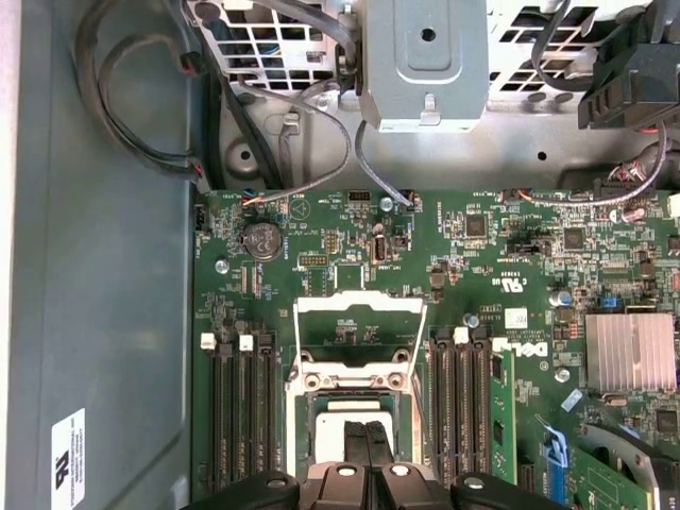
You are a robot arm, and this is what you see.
What's the distance to pixel (x=119, y=428) from the camera position (cm)? Answer in JSON.
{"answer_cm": 16.0}
At what distance from the camera does pixel (x=477, y=265) appear (cm)? Answer in JSON.
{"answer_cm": 24.2}
how far is pixel (x=477, y=265) from pixel (x=251, y=154) in real life
[cm] Answer in JSON.
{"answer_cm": 15.0}
What's the distance to pixel (x=289, y=464) from the camera position (cm)? Answer in JSON.
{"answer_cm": 23.3}
how far away is pixel (x=339, y=242) from the camera in this shot
[cm] Answer in JSON.
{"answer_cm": 24.1}
